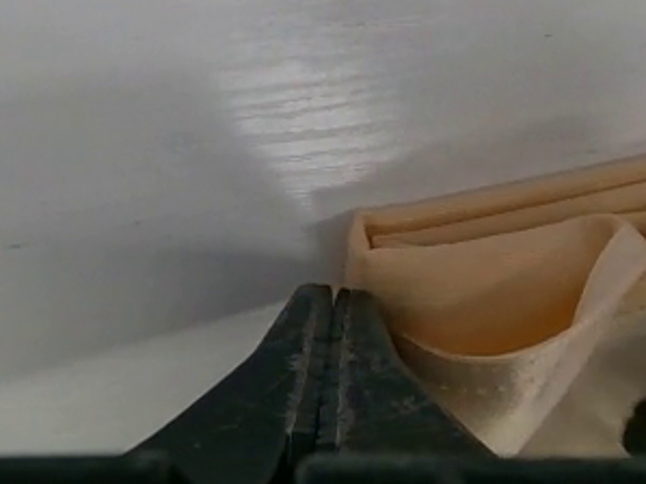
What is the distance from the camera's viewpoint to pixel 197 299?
0.151 m

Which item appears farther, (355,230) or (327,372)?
(355,230)

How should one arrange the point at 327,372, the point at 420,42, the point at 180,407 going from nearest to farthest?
the point at 327,372, the point at 420,42, the point at 180,407

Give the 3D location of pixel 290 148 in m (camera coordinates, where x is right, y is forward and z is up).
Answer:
(-0.005, 0.143, 0.016)

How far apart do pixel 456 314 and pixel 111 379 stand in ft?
0.205

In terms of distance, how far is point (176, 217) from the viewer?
0.143 meters

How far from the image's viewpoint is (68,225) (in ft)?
0.451

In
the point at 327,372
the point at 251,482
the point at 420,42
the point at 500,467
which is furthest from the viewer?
the point at 420,42

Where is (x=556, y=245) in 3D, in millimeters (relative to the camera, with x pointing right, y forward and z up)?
(42, 151, -1)

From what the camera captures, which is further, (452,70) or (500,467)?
(452,70)

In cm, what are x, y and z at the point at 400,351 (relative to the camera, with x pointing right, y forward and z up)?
(1.4, 14.8, -1.9)

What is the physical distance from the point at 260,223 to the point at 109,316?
3.0 cm

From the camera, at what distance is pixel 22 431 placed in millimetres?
153

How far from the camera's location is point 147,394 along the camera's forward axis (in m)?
0.157

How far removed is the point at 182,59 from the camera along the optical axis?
0.130 m

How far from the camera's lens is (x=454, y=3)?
0.458 ft

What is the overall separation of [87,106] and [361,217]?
0.051 metres

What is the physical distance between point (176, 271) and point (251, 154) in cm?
2.4

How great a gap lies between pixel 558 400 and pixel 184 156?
0.286 feet

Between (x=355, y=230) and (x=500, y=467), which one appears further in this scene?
(x=355, y=230)

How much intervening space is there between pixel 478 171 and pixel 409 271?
0.088ft

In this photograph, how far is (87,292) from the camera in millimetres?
144

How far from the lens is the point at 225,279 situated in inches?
5.96
